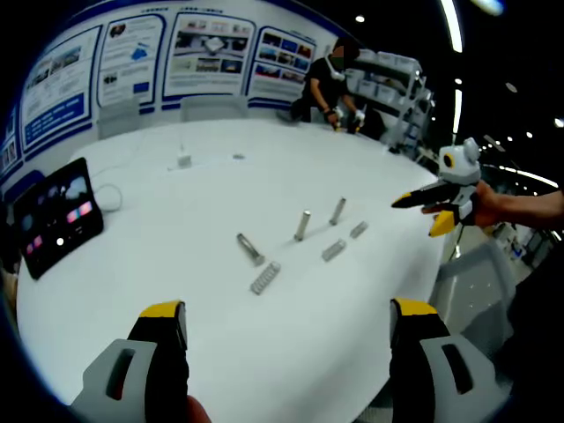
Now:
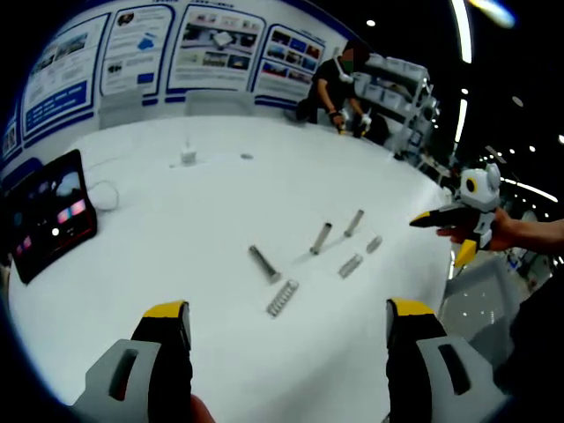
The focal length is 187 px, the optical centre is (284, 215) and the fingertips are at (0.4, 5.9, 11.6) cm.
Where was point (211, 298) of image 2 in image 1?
[203, 288]
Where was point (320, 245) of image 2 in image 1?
[302, 232]
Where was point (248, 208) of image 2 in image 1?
[237, 202]
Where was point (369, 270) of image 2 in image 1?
[354, 255]
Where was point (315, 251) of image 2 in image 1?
[299, 238]
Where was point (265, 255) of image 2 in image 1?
[250, 241]
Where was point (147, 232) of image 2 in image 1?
[147, 228]
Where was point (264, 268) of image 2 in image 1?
[249, 251]
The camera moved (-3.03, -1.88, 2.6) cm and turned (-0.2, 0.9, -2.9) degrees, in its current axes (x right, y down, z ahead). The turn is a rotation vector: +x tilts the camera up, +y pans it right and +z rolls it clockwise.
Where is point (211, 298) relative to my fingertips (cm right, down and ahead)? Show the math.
Match in image 1: (203, 288)
Lens distortion: too large to triangulate
Depth ≈ 18.6 cm
Right of the camera ≈ -8.4 cm
Down from the camera ≈ 9.4 cm
From the fingertips = (right, down, depth) - fingertips = (-8.4, 9.4, 18.6) - (0.4, 5.9, 11.6) = (-8.8, 3.5, 7.0) cm
Between the fingers? no
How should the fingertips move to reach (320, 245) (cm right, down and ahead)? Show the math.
Match in image 1: (302, 232)
Lens distortion: small
Corrected for the turn = (302, 232) rotated by (0.2, -0.9, 2.9) degrees = (298, 232)
Shift in x = 298 - 320 = -22 px
Pixels from centre = 298 - 284 = 14 px
Depth = (focal length · move right - pixels from centre · move ahead) / shift = (187 · (-3.03) - 14 · 2.6) / (-22) = (-566.61 - 36.4) / (-22) = -603.01 / (-22) = 27.4 cm
Right of the camera = (x - centre x) · depth / focal length = (320 - 284) · 27.4 / 187 = 5.3 cm
Down from the camera = (y - centre y) · depth / focal length = (245 - 215) · 27.4 / 187 = 4.4 cm
From the fingertips = (right, down, depth) - fingertips = (5.3, 4.4, 27.4) - (0.4, 5.9, 11.6) = (4.9, -1.5, 15.8) cm
Between the fingers? no
